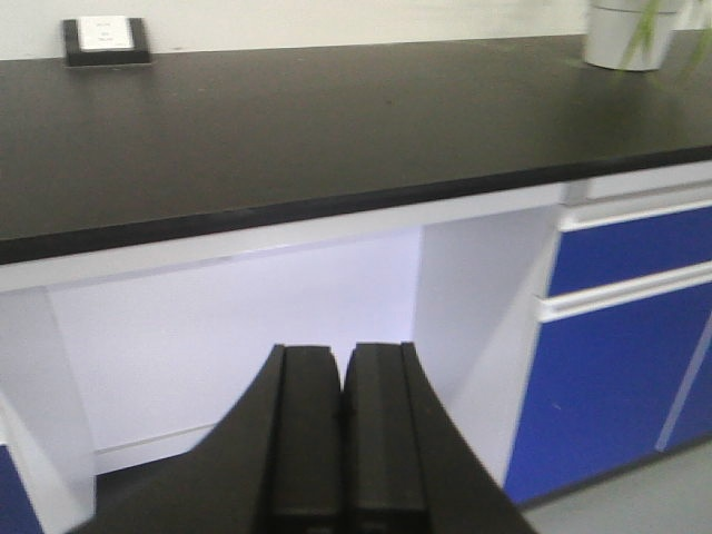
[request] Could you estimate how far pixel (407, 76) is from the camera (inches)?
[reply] Approximately 38.7 in
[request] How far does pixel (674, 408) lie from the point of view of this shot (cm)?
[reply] Approximately 105.2 cm
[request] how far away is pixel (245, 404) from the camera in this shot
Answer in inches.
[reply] Approximately 3.8 in
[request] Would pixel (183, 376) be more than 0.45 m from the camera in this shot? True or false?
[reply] True
